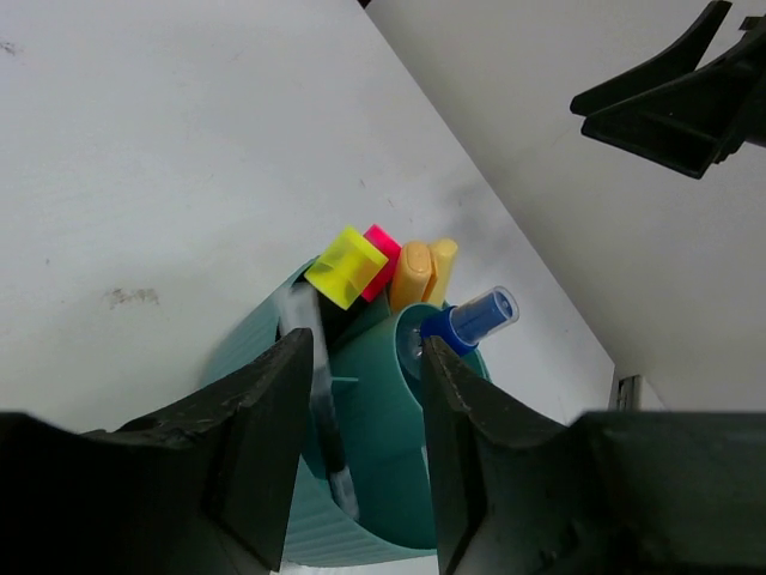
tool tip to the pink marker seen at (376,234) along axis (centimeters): 9.5
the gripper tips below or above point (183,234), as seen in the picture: below
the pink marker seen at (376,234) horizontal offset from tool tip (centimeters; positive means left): -0.2
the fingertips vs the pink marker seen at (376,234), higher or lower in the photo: lower
